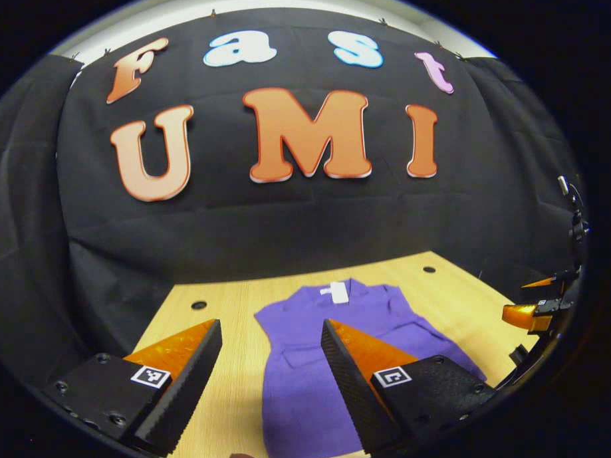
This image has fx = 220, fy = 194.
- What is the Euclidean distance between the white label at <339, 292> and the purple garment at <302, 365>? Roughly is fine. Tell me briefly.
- About 330 mm, straight-line.
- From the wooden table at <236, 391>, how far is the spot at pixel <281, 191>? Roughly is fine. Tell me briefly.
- Straight line: 631 mm.
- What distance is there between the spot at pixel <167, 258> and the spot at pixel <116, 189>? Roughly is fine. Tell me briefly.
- approx 363 mm
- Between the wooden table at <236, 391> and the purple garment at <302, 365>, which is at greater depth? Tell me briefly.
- Probably the purple garment.
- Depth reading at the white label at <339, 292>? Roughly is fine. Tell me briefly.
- Looks like 674 mm.
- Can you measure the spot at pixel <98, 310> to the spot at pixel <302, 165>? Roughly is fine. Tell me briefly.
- roughly 1097 mm
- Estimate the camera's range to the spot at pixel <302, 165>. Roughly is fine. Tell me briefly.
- About 618 mm from the camera.
